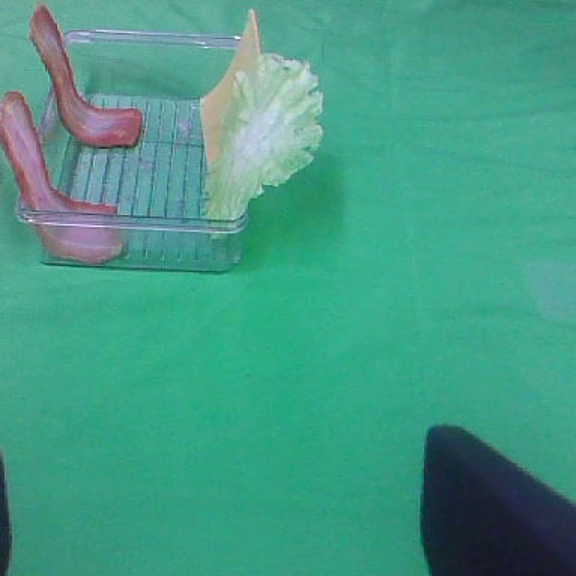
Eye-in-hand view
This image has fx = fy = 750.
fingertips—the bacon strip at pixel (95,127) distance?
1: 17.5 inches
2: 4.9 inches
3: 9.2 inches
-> 1: 17.5 inches
